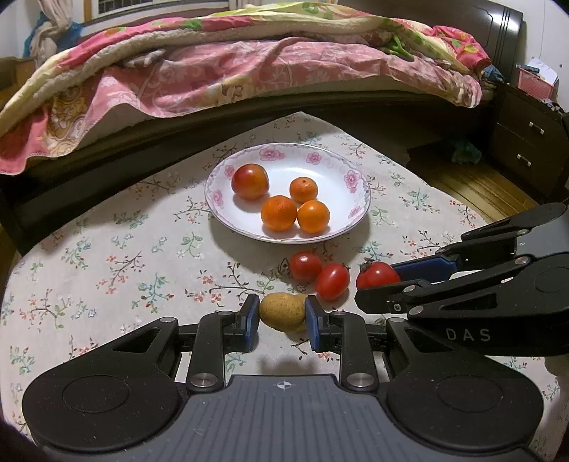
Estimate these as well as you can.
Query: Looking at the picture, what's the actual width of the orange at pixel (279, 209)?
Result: About 0.035 metres across.
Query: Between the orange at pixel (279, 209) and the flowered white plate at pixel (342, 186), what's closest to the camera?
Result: The orange sits closer.
